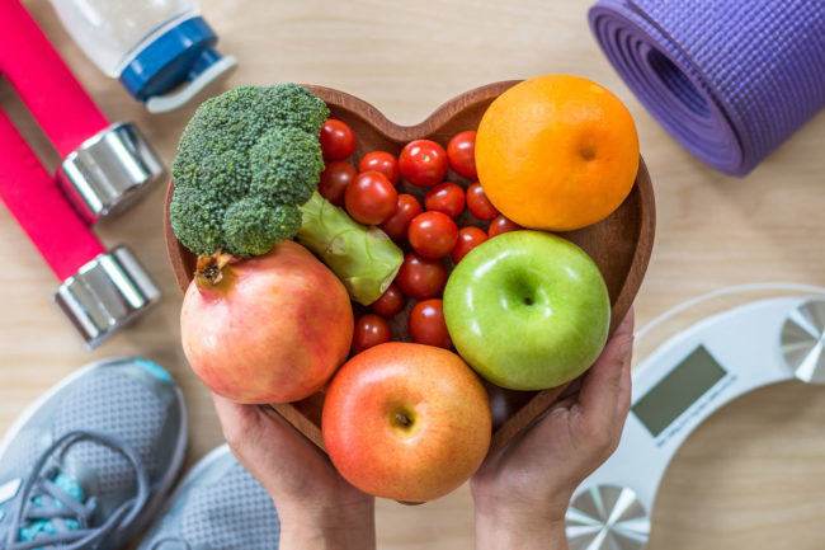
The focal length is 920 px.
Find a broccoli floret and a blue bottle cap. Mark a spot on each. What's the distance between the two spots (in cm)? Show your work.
Broccoli floret: pixel (246, 169), depth ~ 41.8 cm
Blue bottle cap: pixel (173, 60), depth ~ 54.8 cm
Difference in the image plane ~ 10.5 cm
Depth difference = 54.8 - 41.8 = 13.0 cm
Straight-line distance = sqrt(difference in the image plane**2 + depth difference**2) = sqrt(10.5**2 + 13.0**2) = 16.7 cm
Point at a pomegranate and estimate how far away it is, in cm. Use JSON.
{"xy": [265, 325], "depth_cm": 40.5}
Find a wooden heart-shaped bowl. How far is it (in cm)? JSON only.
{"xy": [453, 118], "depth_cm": 47.4}
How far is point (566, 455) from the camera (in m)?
0.49
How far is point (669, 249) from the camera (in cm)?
59.8
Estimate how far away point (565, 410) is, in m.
0.49
